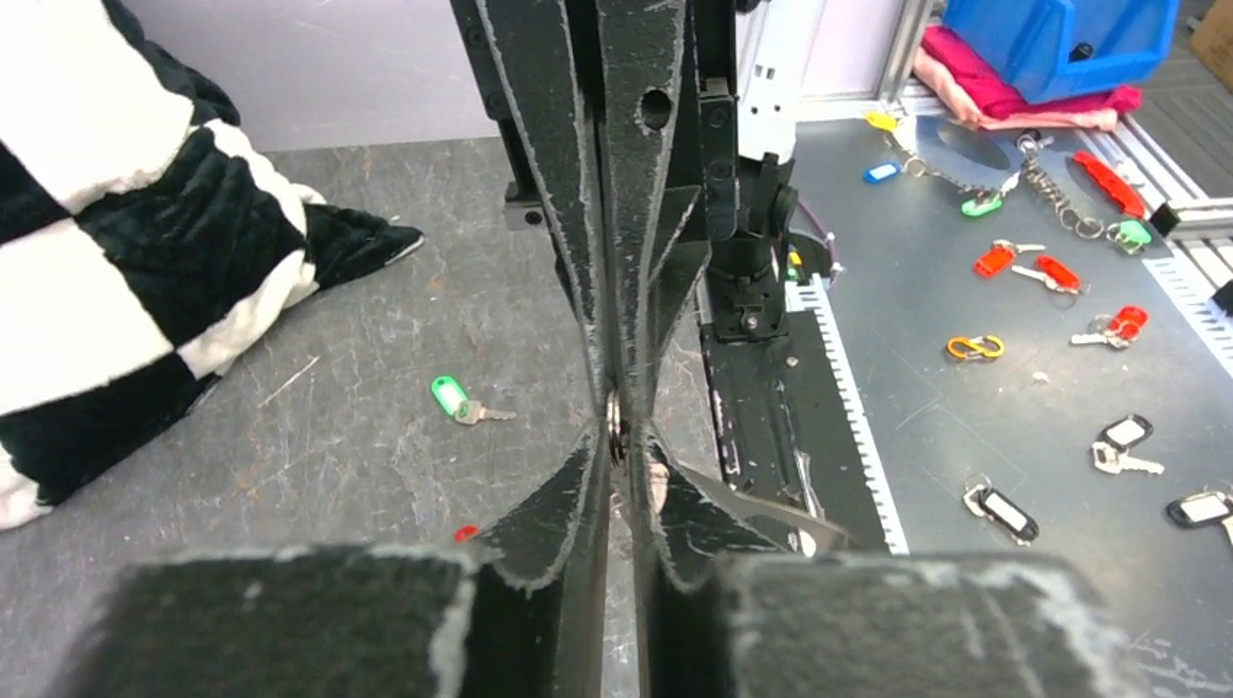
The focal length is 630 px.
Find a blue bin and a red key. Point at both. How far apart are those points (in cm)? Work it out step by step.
Blue bin: at (1030, 35), depth: about 73.6 cm
Red key: at (1059, 272), depth: about 63.0 cm
Offset across the image: about 29.7 cm
Depth offset = 73.6 - 63.0 = 10.6 cm
Straight-line distance = sqrt(offset across the image^2 + depth offset^2) = sqrt(29.7^2 + 10.6^2) = 31.5 cm
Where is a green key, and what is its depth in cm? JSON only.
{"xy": [447, 391], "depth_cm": 56.9}
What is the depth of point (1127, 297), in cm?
61.5
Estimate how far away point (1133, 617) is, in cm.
43.8
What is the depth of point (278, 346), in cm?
61.1
